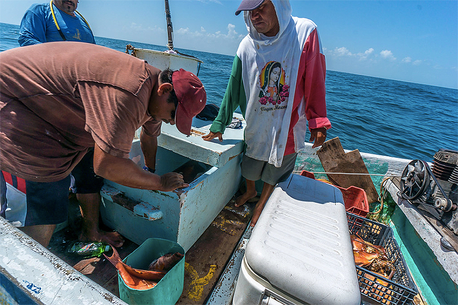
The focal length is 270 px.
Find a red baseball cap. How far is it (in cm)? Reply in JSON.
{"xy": [188, 99], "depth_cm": 99.2}
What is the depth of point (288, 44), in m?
1.391
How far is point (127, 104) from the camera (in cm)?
90.0
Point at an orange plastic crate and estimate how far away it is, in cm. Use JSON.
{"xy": [350, 197], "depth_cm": 204.3}
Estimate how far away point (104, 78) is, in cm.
90.6
